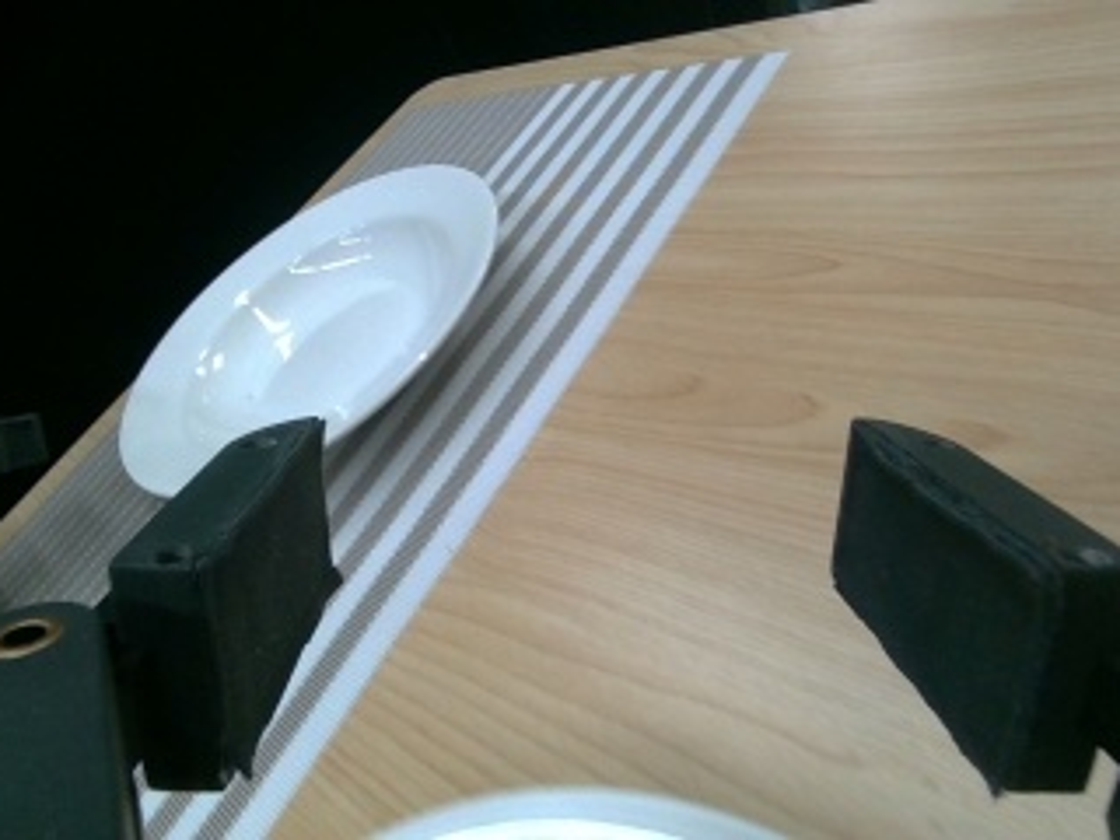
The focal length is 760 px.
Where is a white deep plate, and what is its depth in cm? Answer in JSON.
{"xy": [320, 316], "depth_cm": 41.5}
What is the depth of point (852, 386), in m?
0.233
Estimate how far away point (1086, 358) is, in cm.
20.3
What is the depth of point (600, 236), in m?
0.348
